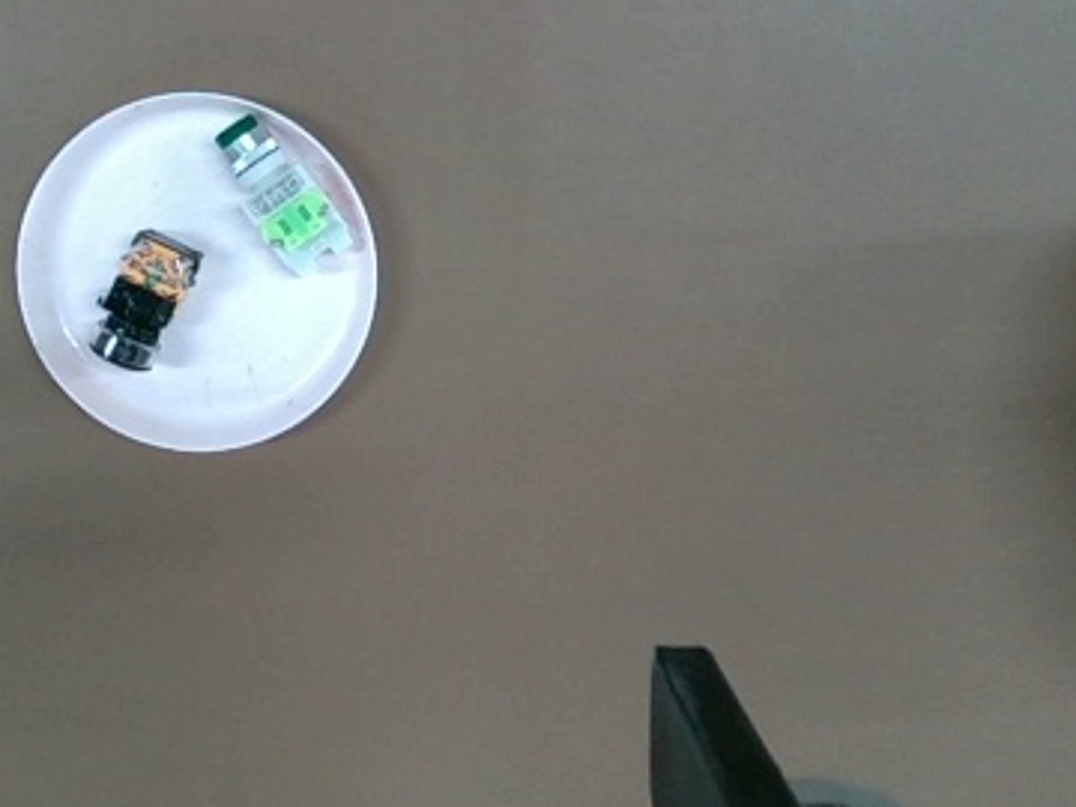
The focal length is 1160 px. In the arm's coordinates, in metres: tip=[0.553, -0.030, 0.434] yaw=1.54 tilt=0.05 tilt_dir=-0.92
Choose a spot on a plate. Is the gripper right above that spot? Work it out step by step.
Plate: pixel (264, 345)
Where the gripper would land: (402, 259)
Offset right in the picture ≈ -0.073 m
Offset up in the picture ≈ -0.044 m
Picture right, in the arm's axes = (cos(yaw), sin(yaw)) = (cos(1.54), sin(1.54)) = (0.031, 1.000)
Picture up, in the arm's axes = (-sin(yaw), cos(yaw)) = (-1.000, 0.031)
Move = offset right × picture right + offset up × picture up = -0.073 × (0.031, 1.000) + (-0.044) × (-1.000, 0.031) = (0.042, -0.074) m
Target = tip + move = (0.553, -0.030) + (0.042, -0.074) = (0.595, -0.104) m
Distance to move = √(0.042² + (-0.074)²) = 0.085 m
Lined up (within 0.02 m)? 0.085 ≥ 0.02, so no
